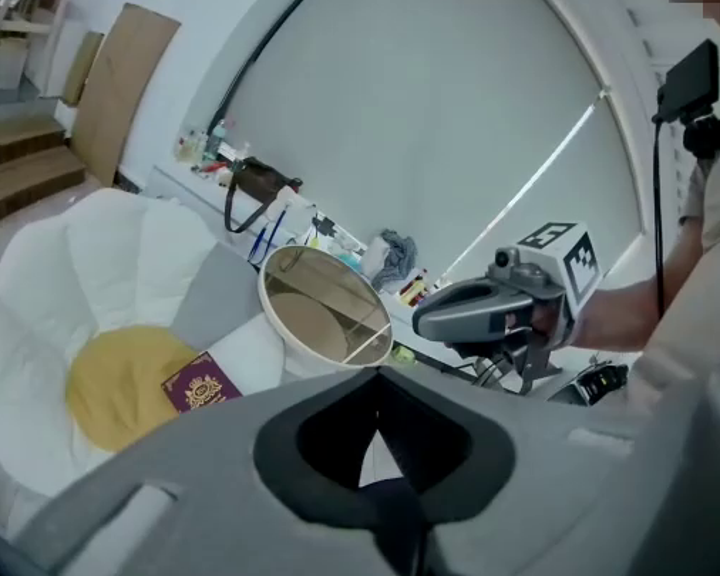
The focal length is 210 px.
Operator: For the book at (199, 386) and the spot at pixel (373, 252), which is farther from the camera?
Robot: the spot at pixel (373, 252)
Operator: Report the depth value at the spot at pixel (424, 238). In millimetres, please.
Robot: 1307 mm
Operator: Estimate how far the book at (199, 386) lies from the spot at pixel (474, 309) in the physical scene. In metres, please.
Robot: 0.646 m
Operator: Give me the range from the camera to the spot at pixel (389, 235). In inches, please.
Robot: 48.3 in
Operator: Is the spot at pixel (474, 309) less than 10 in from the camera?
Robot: yes
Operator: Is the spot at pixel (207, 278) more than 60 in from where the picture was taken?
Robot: no
